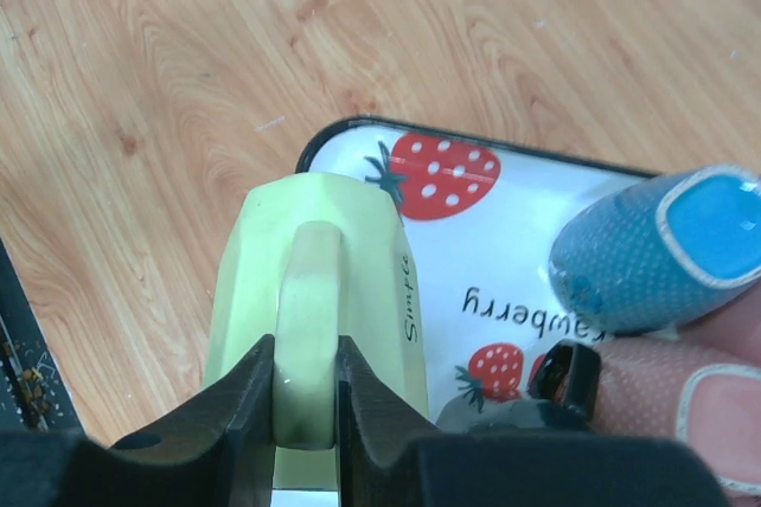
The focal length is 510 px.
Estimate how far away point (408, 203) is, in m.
0.338
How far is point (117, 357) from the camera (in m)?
0.345
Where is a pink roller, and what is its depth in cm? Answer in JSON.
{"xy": [742, 415], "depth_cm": 20.4}
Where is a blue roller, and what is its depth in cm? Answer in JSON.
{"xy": [671, 249], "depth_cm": 21.7}
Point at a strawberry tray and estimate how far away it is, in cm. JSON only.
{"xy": [529, 201], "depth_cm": 33.0}
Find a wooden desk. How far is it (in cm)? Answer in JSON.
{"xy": [126, 142], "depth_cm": 37.1}
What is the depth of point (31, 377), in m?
0.357
